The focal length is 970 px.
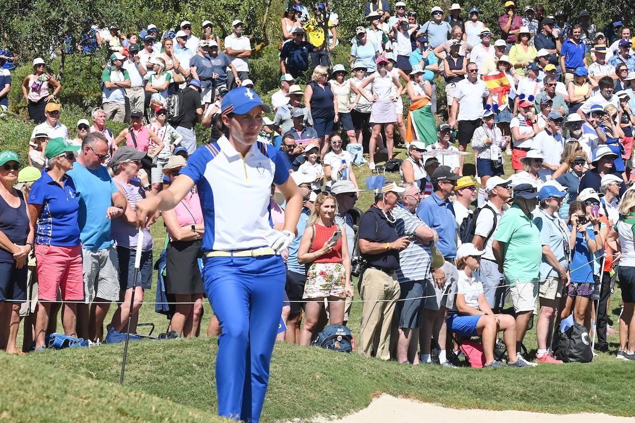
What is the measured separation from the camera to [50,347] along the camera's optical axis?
9925 millimetres

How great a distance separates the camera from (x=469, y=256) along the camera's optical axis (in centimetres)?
1157

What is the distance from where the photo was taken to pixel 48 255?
980cm

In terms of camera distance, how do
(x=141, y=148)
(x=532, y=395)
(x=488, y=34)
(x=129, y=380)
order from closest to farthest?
(x=129, y=380)
(x=532, y=395)
(x=141, y=148)
(x=488, y=34)

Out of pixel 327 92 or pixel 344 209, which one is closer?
pixel 344 209

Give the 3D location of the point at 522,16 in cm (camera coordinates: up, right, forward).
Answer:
(560, 589, 2805)

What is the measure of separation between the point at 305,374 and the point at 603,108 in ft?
36.1

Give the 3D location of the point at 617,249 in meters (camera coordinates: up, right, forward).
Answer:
(-0.49, 3.91, 12.77)

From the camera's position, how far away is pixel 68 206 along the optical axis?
989 centimetres

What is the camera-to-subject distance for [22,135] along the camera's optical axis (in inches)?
792

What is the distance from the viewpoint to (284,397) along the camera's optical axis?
29.5 feet

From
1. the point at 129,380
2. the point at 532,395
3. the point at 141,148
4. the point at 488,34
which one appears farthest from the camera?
the point at 488,34

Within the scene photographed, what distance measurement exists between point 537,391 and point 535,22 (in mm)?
16845

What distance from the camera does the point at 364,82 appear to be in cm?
1906

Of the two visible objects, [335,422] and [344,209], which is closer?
[335,422]

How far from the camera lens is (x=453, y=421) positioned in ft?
31.3

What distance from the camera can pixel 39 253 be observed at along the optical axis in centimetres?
983

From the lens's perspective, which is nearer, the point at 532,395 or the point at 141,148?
the point at 532,395

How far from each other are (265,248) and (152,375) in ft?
10.3

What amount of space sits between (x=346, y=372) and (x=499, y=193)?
391 cm

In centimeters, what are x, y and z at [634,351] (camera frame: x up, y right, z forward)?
(-180, 407, 1259)

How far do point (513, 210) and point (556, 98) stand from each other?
865cm

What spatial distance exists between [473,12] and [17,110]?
38.2 feet
